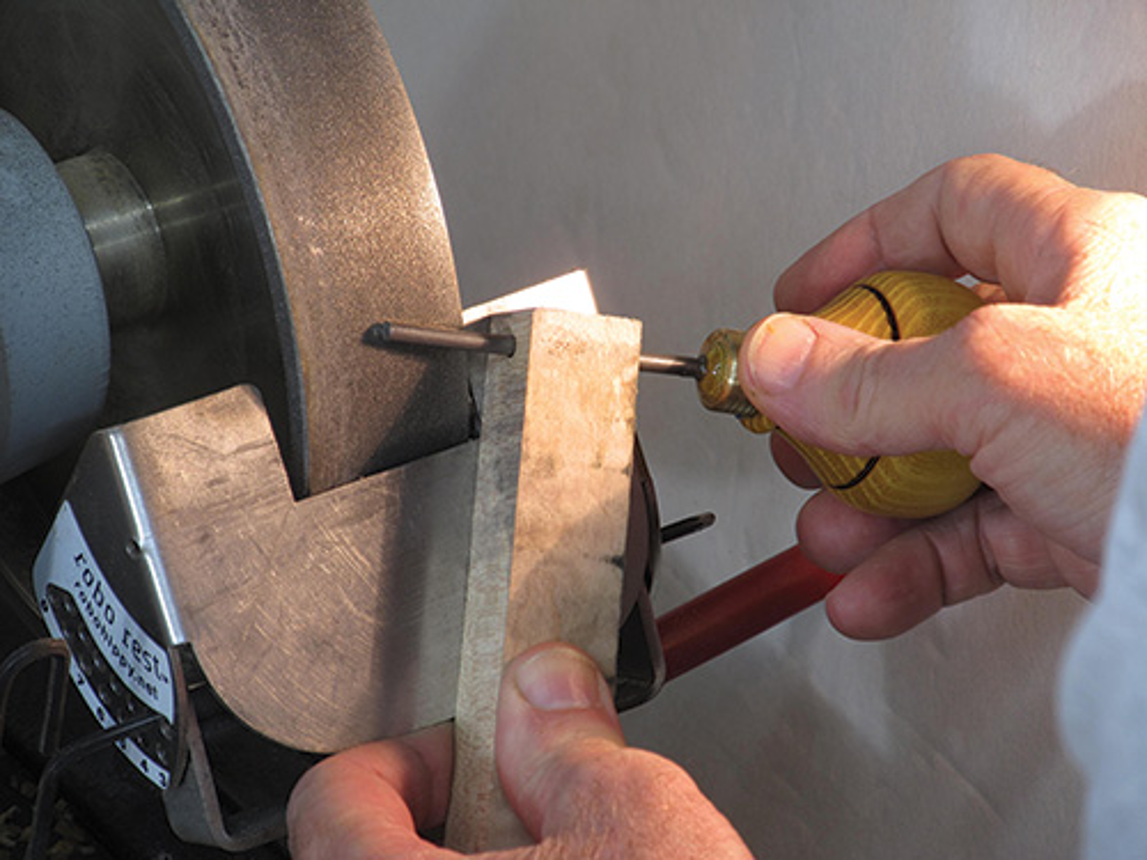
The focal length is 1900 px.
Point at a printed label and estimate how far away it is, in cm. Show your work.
Position in the image: (104, 643)
Edge pixels: (51, 530), (168, 780)
Size in the image = √((168 - 51)² + (780 - 530)²) = 276 px
Actual size ≈ 7.3 cm
Depth = focal length × actual size / size in the image = 1900 × 7.3 / 276 = 50.3 cm
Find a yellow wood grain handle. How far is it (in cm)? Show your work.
Position in the image: (886, 322)
Edge pixels: (840, 294), (902, 517)
Size in the image = √((902 - 840)² + (517 - 294)²) = 231 px
Actual size ≈ 6.8 cm
Depth = focal length × actual size / size in the image = 1900 × 6.8 / 231 = 55.9 cm
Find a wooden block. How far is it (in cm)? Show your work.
Position in the image: (540, 530)
Edge pixels: (476, 847), (581, 315)
Size in the image = √((581 - 476)² + (847 - 315)²) = 542 px
Actual size ≈ 14.8 cm
Depth = focal length × actual size / size in the image = 1900 × 14.8 / 542 = 51.9 cm
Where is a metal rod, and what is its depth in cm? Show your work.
Position in the image: (439, 338)
Edge pixels: (365, 333), (517, 345)
Size in the image = √((517 - 365)² + (345 - 333)²) = 152 px
Actual size ≈ 3.9 cm
Depth = focal length × actual size / size in the image = 1900 × 3.9 / 152 = 48.8 cm
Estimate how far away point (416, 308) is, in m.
0.506
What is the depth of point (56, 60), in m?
0.588
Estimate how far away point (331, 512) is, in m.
0.493
